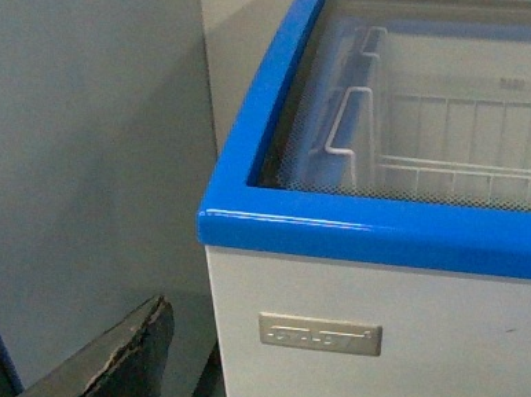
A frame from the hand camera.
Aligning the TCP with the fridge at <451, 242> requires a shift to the right.
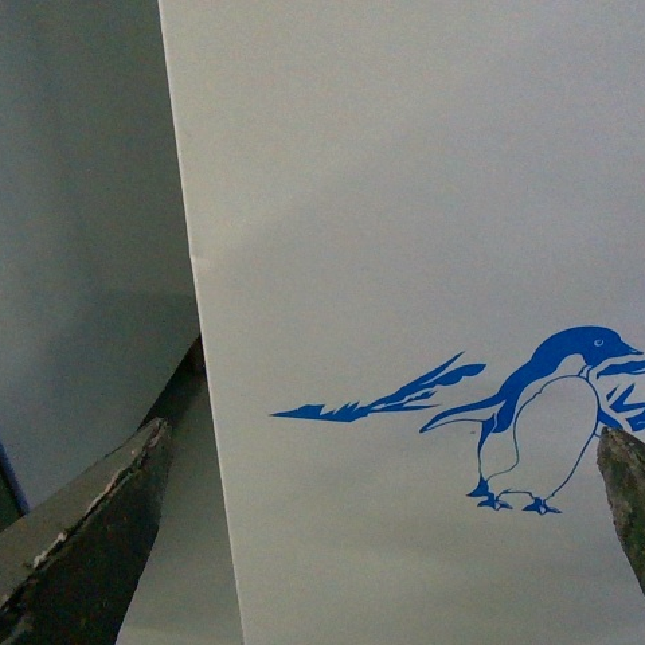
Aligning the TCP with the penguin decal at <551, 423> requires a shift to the right.
